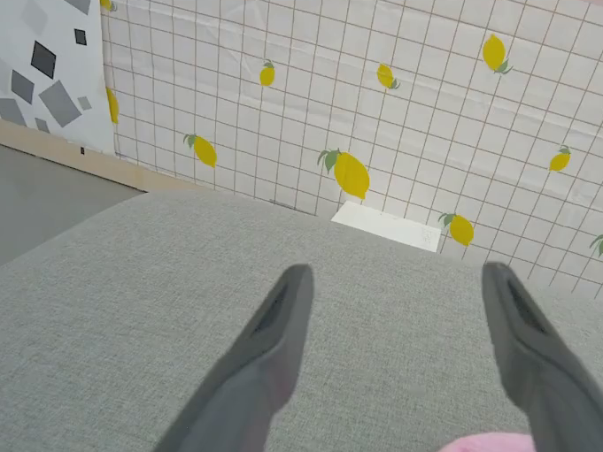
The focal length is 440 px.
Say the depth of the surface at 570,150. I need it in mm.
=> 744
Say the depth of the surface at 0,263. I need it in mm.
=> 914
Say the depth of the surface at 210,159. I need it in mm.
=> 1052
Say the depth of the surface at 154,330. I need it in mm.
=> 284
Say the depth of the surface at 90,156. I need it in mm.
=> 1181
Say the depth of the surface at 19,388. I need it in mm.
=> 242
